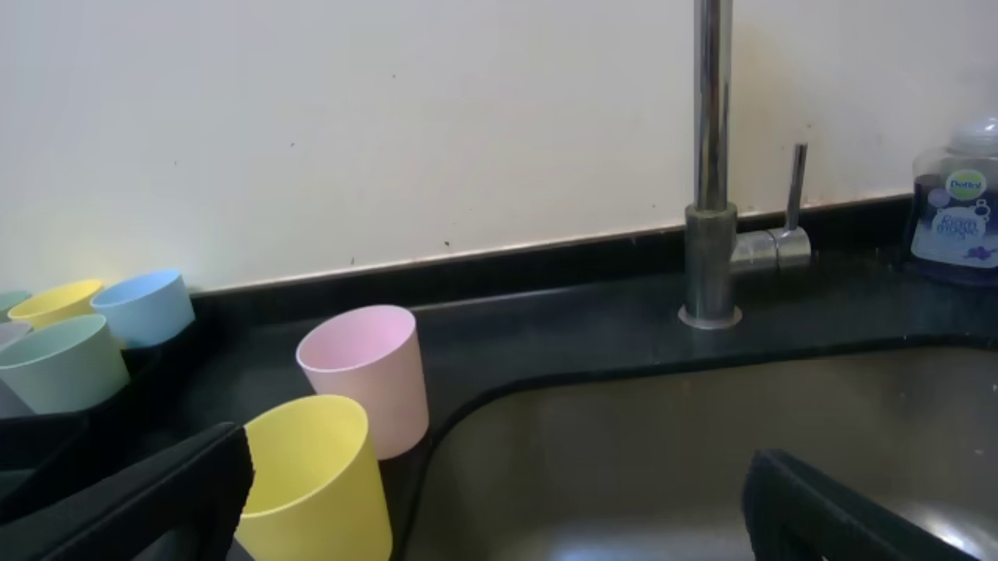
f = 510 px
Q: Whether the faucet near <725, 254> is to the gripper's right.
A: yes
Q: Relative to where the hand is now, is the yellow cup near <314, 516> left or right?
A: left
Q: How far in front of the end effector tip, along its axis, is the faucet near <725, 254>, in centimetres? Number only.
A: 26.9
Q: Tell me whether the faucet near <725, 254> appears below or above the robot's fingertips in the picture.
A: above
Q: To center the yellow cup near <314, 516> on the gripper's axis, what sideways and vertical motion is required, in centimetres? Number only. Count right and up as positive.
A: [-7.8, -10.9]
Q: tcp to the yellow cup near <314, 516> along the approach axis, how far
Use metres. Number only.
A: 0.070
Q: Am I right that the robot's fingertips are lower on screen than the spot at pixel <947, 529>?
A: no
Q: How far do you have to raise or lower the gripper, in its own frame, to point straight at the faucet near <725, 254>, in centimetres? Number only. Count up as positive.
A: -7.9
